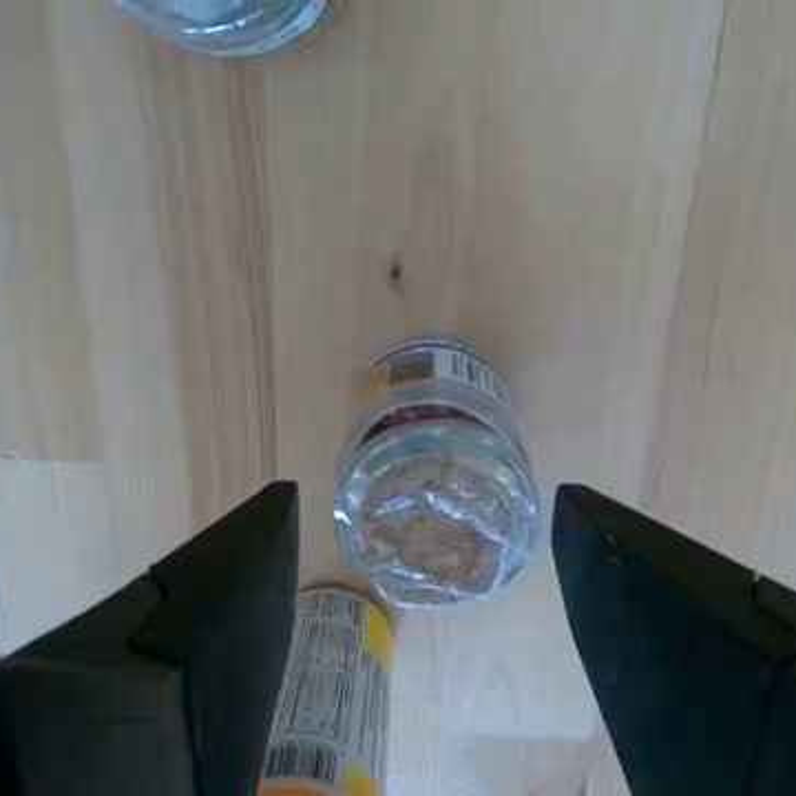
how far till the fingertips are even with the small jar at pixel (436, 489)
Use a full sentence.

Moving straight along its axis, the tool tip reaches the level of the small jar at pixel (436, 489) after 16 millimeters.

